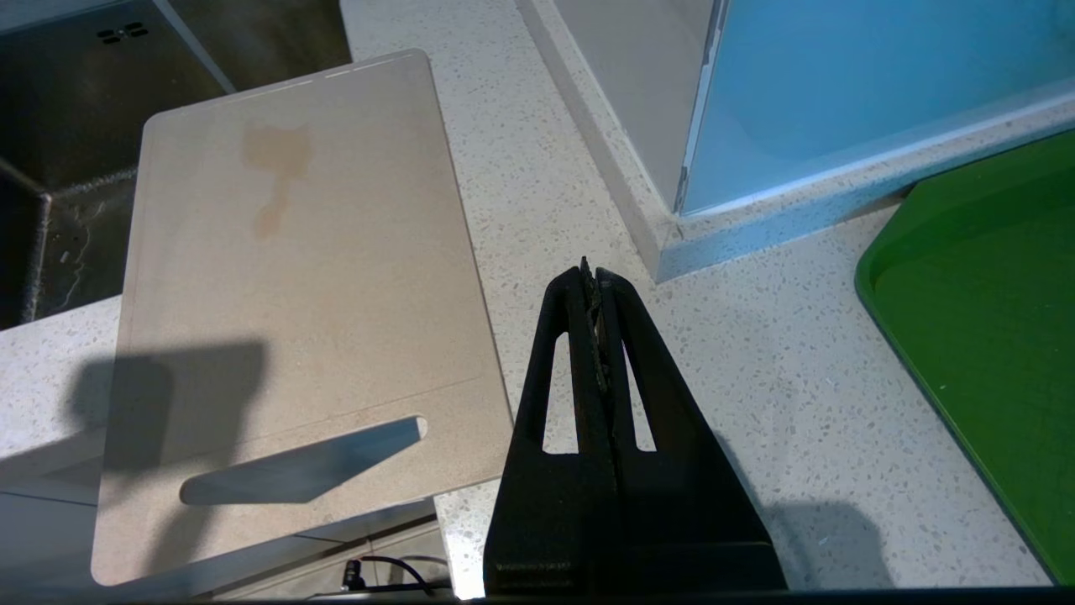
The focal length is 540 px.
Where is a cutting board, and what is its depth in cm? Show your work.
Location: (304, 349)
Endpoints: (116, 351), (475, 266)
Span in pixels = sqrt((475 - 116)**2 + (351 - 266)**2) = 369 px
Actual span ~ 25.7 cm
Distance from the camera = focal length * actual span / span in pixels = 540 * 25.7 / 369 = 37.6 cm
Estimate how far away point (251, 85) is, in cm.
70.5
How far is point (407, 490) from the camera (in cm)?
31.3
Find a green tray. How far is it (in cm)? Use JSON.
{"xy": [964, 276], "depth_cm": 33.2}
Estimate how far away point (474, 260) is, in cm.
38.1
